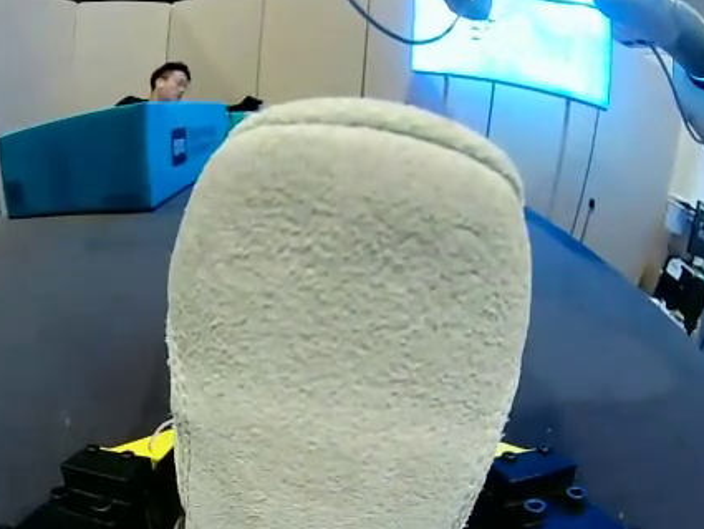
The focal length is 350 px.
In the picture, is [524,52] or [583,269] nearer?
[583,269]

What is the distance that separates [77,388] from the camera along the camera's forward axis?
12.9 centimetres

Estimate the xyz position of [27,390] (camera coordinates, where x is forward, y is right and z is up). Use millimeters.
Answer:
(116, -171, -62)

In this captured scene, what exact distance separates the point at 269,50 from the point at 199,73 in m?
0.591

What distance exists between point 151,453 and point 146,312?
15.9 centimetres

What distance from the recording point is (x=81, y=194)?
0.366 metres

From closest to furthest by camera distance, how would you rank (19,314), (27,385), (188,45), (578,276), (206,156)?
(27,385) < (19,314) < (578,276) < (206,156) < (188,45)

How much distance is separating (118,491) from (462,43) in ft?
6.550

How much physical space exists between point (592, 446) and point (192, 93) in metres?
2.917

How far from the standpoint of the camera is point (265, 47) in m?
2.097

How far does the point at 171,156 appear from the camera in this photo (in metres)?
0.430

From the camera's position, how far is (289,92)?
219.9 centimetres

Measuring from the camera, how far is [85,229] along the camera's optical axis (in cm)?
32.4

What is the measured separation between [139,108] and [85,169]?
118mm

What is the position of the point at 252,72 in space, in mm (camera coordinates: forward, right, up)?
(2185, -675, 1404)

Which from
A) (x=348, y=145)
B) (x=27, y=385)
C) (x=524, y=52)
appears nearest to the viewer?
(x=348, y=145)

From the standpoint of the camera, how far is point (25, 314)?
17.1 centimetres

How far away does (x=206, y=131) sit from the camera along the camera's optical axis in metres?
0.559

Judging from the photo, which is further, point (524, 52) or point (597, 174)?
point (597, 174)

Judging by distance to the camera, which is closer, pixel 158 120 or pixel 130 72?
pixel 158 120

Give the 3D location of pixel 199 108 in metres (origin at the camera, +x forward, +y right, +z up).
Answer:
(0.512, -0.249, 0.270)

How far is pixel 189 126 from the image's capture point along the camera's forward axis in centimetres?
47.8

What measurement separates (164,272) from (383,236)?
253 mm
